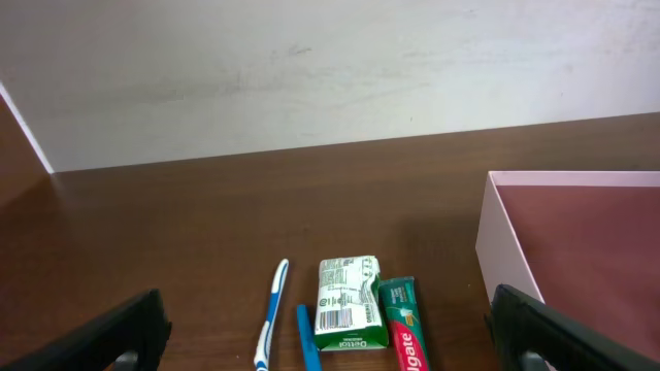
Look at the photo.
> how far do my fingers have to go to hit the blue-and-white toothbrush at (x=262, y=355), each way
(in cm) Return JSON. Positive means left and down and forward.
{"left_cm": 5.2, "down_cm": 15.7, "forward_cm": 10.2}
